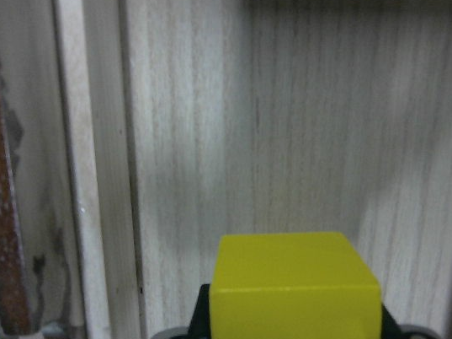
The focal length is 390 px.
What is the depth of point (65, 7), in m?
0.117
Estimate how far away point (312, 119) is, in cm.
17.1
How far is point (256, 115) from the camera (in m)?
0.169
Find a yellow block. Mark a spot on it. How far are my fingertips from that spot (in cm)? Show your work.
Where the fingertips would meet: at (285, 304), depth ≈ 16.0 cm
Yellow block: at (296, 301), depth ≈ 11.0 cm
Ahead = object depth - fingertip depth = 11.0 - 16.0 = -5.0 cm
Right of the fingertips ≈ -0.1 cm
Down from the fingertips ≈ -1.9 cm
Straight-line distance = √(ahead² + right² + down²) = √((-5.0)² + (-0.1)² + (-1.9)²) = 5.3 cm
